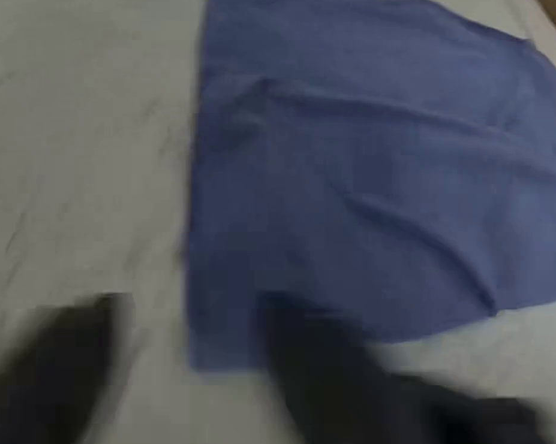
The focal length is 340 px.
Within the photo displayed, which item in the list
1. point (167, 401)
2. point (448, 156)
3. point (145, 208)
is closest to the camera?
point (167, 401)

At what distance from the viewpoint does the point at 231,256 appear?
0.169 metres

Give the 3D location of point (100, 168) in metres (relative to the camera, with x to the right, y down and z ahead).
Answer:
(-0.094, -0.027, 0.163)

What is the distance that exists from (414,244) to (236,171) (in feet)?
0.383

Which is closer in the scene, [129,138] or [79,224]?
[79,224]

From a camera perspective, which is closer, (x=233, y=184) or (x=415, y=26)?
(x=233, y=184)

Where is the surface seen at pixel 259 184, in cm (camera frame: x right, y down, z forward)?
(-1.0, -2.0, 18.5)

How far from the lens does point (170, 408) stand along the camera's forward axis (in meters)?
0.140

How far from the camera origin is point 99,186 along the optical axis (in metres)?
0.160

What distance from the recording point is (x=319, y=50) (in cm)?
23.6

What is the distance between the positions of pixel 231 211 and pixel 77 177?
3.33 inches

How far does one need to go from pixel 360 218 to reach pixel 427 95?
13.7 centimetres

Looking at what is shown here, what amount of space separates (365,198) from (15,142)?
0.679ft

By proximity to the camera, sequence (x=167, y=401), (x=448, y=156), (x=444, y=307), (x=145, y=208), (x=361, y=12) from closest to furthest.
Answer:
(x=167, y=401) < (x=145, y=208) < (x=444, y=307) < (x=448, y=156) < (x=361, y=12)

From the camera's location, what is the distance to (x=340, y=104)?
0.220m

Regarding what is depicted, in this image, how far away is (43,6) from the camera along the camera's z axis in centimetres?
17.9

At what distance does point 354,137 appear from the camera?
21.5cm

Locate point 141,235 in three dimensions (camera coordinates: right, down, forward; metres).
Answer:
(-0.067, 0.008, 0.161)

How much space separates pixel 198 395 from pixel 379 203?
142mm

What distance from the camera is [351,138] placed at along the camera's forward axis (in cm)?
21.4

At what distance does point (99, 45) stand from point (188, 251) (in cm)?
15.4

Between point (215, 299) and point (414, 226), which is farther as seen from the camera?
point (414, 226)

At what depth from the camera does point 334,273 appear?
18.1 centimetres
